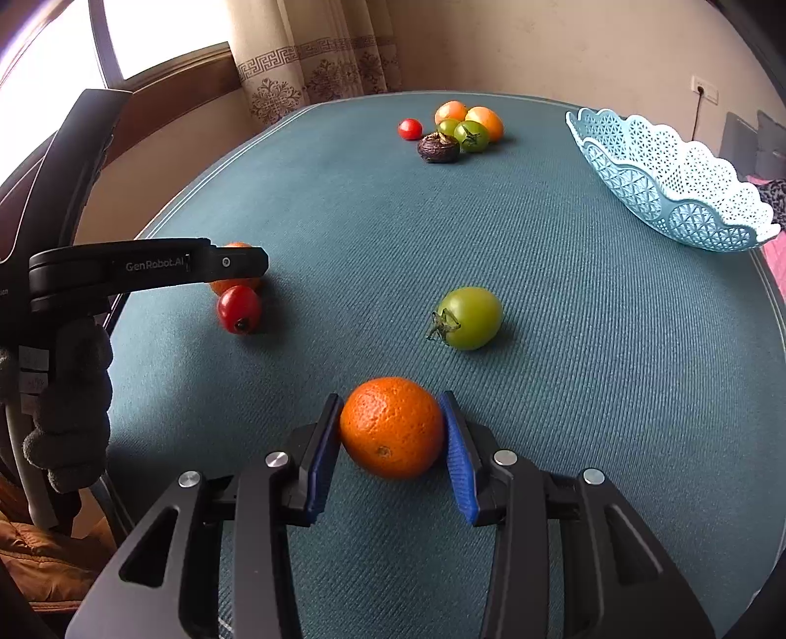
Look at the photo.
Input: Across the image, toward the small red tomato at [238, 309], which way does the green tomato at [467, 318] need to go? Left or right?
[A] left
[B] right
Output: A
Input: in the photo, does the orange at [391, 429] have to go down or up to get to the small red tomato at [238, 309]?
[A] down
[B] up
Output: B
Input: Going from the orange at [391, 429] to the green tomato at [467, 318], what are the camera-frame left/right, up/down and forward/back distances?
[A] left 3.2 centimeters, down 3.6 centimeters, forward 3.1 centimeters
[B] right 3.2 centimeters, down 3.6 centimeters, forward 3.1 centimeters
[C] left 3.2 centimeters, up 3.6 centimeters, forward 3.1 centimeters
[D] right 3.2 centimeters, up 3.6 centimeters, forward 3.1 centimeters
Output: D
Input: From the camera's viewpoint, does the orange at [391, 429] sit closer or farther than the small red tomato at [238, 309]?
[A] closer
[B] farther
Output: A
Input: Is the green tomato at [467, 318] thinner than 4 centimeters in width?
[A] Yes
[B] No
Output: A
